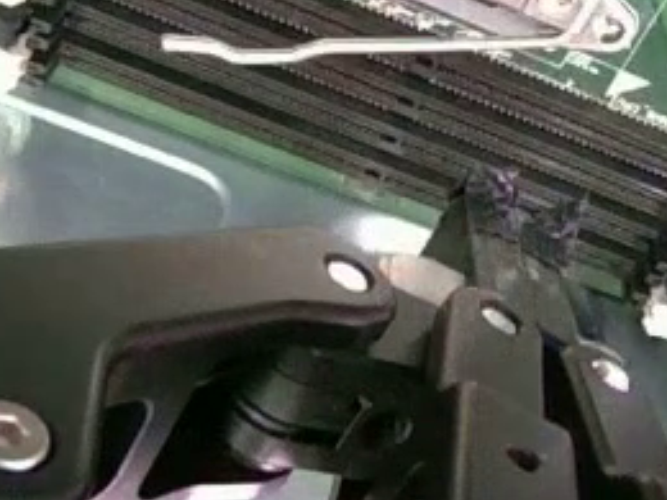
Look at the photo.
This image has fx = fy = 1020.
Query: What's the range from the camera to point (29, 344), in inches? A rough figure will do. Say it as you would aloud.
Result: Three inches
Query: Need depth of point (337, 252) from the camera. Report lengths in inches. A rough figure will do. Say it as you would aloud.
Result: Five inches
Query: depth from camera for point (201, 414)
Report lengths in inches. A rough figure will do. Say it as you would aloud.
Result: Four inches
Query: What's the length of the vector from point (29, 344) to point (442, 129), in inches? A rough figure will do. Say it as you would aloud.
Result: Six inches
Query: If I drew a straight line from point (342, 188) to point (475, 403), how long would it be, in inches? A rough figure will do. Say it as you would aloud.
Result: Five inches
